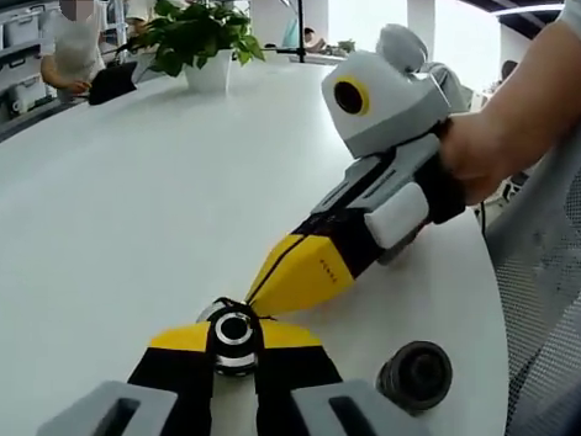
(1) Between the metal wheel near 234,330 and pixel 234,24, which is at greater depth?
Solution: pixel 234,24
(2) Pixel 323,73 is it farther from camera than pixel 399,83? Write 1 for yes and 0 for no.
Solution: 1
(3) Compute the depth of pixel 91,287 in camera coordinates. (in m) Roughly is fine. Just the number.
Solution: 0.14
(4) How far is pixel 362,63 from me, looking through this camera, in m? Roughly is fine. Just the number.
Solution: 0.13
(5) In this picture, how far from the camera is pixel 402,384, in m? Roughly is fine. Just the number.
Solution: 0.10
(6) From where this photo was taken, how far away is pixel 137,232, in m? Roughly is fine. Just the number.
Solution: 0.20
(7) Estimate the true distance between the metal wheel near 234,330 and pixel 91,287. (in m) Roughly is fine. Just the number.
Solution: 0.12
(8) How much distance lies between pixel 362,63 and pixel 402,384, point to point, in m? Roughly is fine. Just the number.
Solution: 0.18
